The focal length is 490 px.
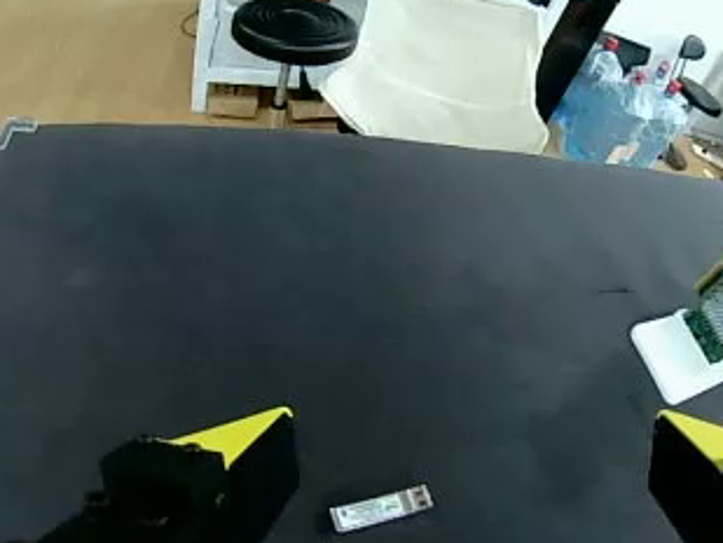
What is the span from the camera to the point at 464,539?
9.81 inches

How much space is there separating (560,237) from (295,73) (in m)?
1.142

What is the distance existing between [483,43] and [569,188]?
0.917 m

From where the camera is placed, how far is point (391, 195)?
410 mm

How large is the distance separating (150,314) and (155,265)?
0.037 metres

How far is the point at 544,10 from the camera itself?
1.415 meters

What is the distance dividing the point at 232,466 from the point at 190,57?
195.9 centimetres

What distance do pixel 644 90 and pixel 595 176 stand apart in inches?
63.11

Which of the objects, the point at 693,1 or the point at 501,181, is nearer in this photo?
the point at 501,181

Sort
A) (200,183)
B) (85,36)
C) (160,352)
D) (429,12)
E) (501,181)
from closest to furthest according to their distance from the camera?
(160,352)
(200,183)
(501,181)
(429,12)
(85,36)

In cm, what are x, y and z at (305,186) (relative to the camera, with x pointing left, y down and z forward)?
(4.6, -6.7, 39.1)

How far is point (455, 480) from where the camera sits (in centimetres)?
27.2

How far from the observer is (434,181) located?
17.16 inches

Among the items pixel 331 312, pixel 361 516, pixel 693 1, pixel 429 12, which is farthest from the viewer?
pixel 693 1

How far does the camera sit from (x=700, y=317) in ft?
1.094

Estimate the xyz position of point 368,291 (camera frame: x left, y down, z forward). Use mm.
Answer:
(-5, 14, 345)

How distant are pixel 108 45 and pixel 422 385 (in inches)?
77.19

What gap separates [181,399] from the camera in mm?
264

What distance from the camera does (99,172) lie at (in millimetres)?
343

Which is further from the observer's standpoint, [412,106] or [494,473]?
[412,106]

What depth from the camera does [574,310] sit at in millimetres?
380

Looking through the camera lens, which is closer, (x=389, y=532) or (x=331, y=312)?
(x=389, y=532)

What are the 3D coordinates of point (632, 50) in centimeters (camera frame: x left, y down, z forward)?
(-138.8, -117.6, 211.6)
